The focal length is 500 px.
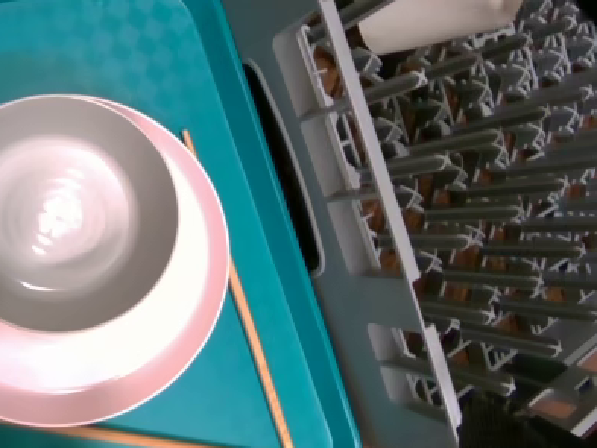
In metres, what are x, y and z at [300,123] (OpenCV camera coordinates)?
(0.000, -0.061, 0.308)

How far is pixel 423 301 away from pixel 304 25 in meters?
0.22

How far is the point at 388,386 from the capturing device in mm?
339

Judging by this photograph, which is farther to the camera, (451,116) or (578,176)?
(578,176)

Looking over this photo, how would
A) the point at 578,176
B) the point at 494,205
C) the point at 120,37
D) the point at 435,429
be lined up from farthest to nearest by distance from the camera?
the point at 578,176
the point at 494,205
the point at 435,429
the point at 120,37

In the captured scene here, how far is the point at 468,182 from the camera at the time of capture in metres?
0.43

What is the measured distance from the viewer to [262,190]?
0.34m

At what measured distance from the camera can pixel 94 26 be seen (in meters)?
0.29

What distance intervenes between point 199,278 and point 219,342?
0.05 m

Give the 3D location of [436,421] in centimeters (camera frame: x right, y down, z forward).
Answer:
(8.4, 12.2, 31.6)

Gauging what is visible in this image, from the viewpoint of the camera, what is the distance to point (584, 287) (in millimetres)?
471

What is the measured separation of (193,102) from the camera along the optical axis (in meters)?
0.32

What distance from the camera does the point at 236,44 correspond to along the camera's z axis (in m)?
0.32

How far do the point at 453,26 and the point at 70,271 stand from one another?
0.27 m

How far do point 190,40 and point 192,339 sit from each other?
196 millimetres

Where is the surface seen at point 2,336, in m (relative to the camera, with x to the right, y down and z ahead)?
(-0.166, 0.063, 0.254)

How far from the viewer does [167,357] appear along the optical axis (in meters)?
0.30

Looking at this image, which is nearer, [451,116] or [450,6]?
[450,6]

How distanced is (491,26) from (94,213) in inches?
10.33

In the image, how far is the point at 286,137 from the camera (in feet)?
1.05

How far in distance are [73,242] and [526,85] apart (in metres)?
0.40

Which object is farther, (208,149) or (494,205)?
(494,205)

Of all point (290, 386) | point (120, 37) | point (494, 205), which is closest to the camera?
point (120, 37)
